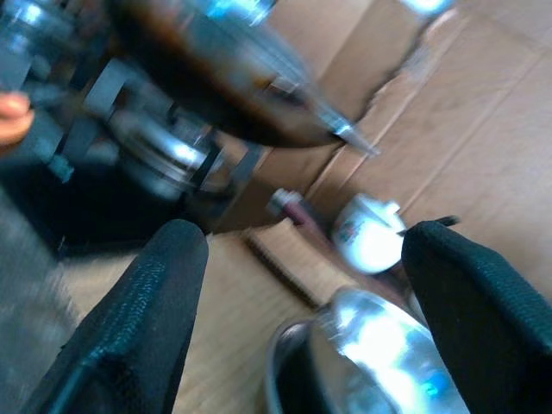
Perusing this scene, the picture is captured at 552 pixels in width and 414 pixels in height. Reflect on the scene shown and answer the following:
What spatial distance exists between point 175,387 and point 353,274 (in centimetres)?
45.3

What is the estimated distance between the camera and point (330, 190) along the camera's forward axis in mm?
651

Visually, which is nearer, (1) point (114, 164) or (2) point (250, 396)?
(2) point (250, 396)

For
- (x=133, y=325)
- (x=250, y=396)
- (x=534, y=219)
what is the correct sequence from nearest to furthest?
(x=133, y=325)
(x=250, y=396)
(x=534, y=219)

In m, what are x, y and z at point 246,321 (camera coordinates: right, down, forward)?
(-0.020, 0.080, 0.237)

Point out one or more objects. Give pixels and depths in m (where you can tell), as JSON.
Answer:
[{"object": "wok", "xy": [226, 79]}, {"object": "white jar", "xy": [373, 231], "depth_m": 0.503}]

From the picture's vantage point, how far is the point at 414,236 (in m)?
0.093

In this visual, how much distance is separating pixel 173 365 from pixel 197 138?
0.379 meters

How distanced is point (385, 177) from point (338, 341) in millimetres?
484

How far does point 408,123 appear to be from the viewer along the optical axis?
23.69 inches

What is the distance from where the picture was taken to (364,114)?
0.631 m

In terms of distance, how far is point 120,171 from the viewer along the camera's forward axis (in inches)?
12.57

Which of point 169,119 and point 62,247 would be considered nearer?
point 62,247

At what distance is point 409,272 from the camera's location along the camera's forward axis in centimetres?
9.7

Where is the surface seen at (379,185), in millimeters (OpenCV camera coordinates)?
(184, -31, 618)

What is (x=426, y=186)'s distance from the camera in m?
0.589

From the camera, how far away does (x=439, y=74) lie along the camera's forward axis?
0.586 meters

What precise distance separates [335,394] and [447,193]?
0.505 metres
